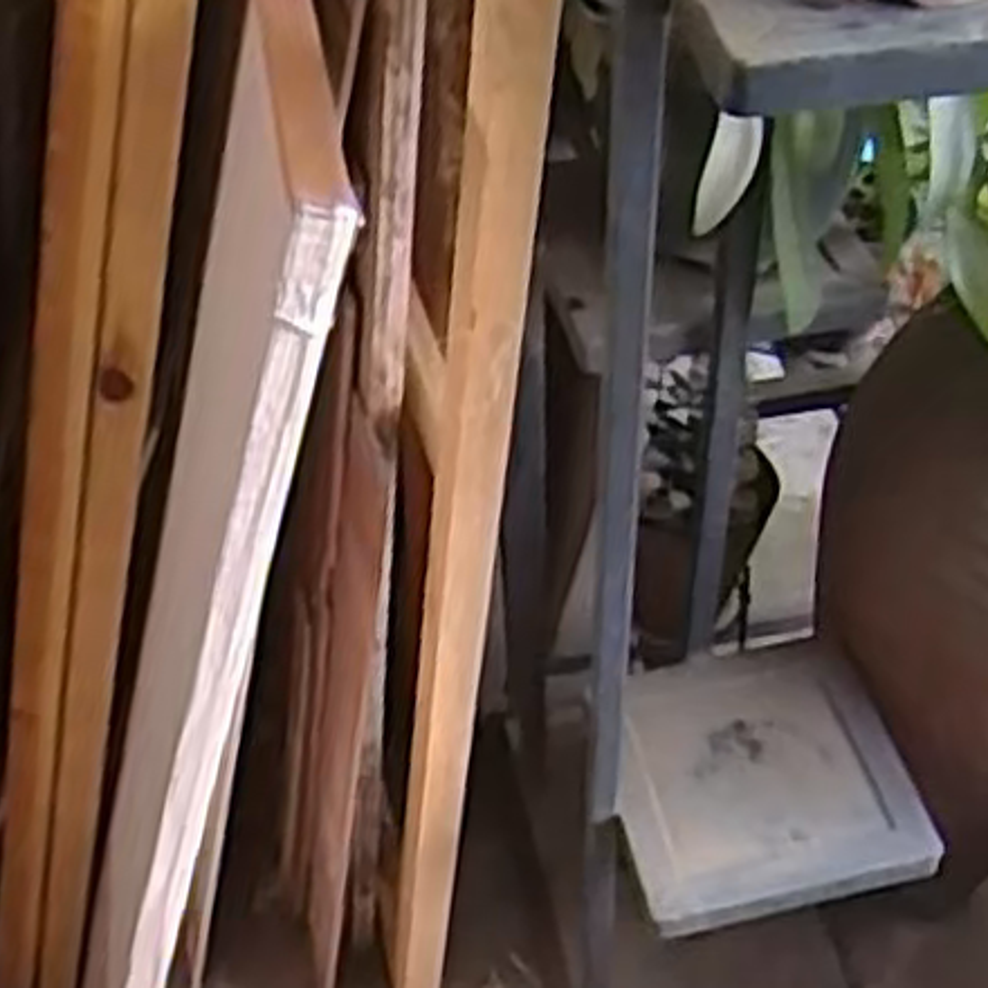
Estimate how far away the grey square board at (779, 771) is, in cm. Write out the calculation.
Edge pixels: (619, 818), (897, 751)
True size ~ 20.0 cm
Size in the image = sqrt((897 - 619)**2 + (818 - 751)**2) = 286 px
Focal length ~ 1540 px
Depth = focal length * true size / size in the image = 1540 * 20.0 / 286 = 107.7 cm
